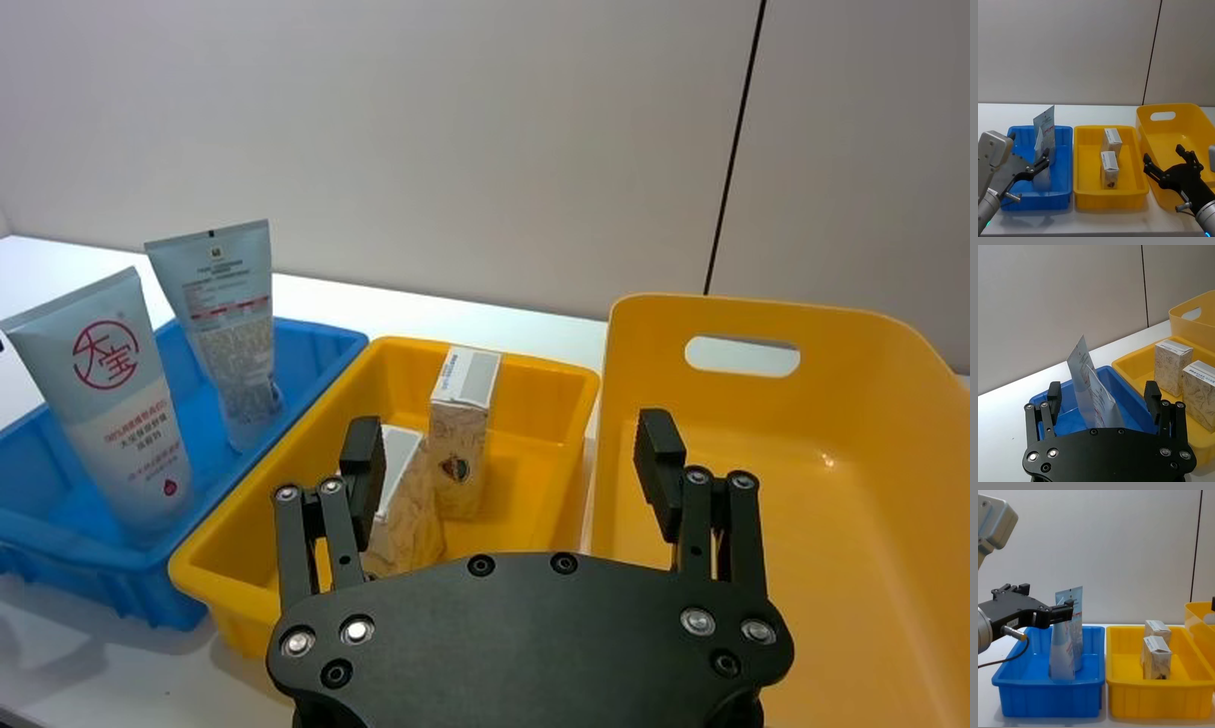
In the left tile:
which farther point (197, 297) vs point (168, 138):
Point (168, 138).
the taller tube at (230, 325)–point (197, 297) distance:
0.028 meters.
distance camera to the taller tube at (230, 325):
0.389 meters.
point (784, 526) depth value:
0.398 meters.
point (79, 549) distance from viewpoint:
0.304 meters.
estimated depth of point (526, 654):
0.103 meters.
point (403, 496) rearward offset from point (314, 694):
0.196 meters.
